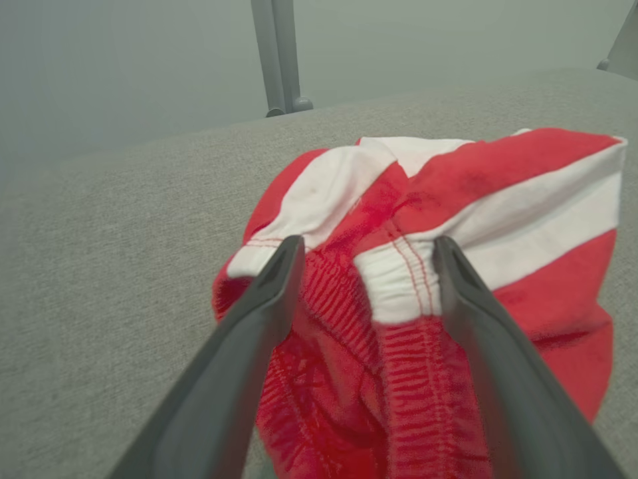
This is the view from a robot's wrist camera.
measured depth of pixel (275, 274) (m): 0.09
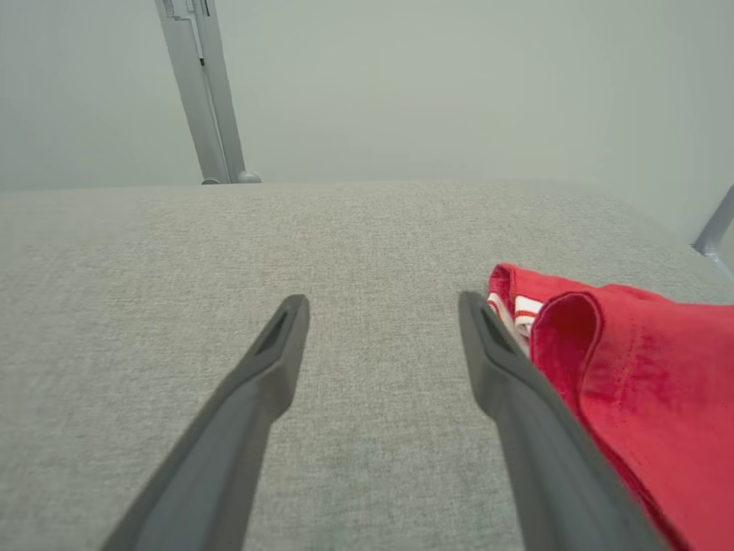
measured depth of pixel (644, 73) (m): 0.58
